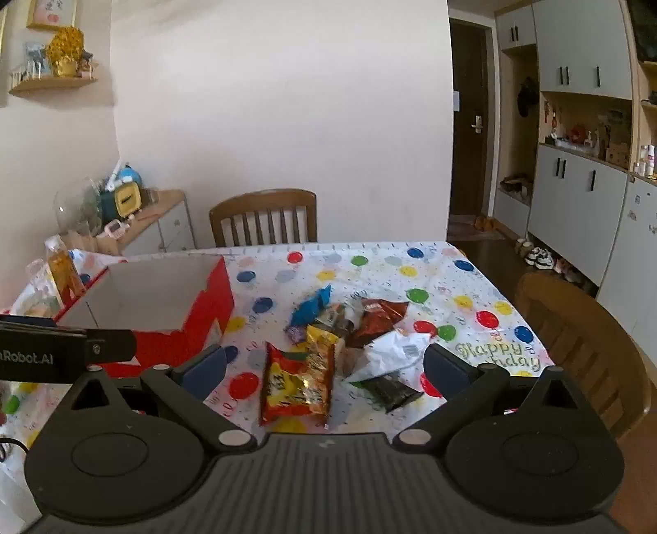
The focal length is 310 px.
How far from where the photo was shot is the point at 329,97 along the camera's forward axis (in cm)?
115.5

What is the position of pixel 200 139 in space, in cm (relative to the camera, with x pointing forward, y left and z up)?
(121.7, 56.5, 60.9)

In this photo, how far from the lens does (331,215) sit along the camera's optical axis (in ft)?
4.65

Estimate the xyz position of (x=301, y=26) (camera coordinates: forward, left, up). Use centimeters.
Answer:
(98.5, 9.9, 105.1)

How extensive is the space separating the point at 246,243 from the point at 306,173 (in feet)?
1.34

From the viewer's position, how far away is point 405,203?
1394 millimetres

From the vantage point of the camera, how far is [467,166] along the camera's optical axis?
2.81 metres

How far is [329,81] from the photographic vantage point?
3.669 feet

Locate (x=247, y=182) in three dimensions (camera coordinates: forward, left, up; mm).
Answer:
(1328, 351, 416)

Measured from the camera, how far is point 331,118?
1.20 metres

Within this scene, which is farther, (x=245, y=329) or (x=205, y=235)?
(x=205, y=235)

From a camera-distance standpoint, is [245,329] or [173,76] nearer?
[245,329]

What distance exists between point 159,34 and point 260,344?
1466 millimetres

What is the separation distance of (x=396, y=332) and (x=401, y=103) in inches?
45.03

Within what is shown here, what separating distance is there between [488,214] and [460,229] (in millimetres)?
426

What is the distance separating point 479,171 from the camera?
9.275 feet

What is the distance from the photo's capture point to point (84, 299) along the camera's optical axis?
440 mm

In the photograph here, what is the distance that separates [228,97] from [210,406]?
1248mm

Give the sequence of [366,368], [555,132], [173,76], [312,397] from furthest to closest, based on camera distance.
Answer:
[555,132]
[173,76]
[366,368]
[312,397]

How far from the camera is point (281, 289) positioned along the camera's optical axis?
614 mm

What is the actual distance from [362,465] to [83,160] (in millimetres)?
1448

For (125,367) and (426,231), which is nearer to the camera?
(125,367)

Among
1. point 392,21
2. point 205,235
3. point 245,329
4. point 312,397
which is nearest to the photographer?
point 312,397
